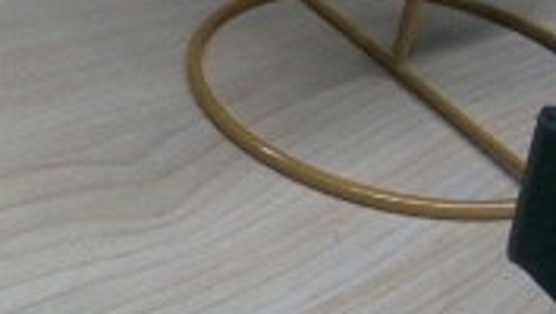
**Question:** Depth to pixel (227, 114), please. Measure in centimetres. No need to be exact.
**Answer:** About 24 cm

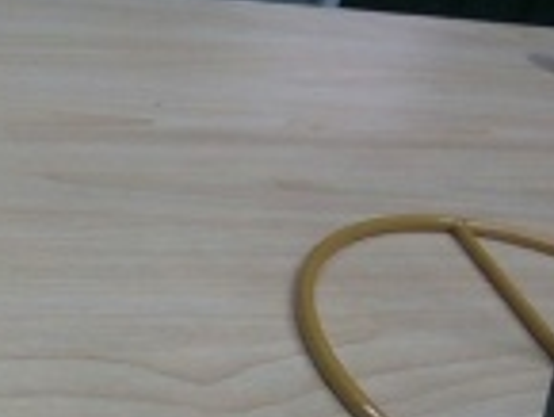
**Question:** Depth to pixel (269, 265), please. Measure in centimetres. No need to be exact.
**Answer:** About 28 cm

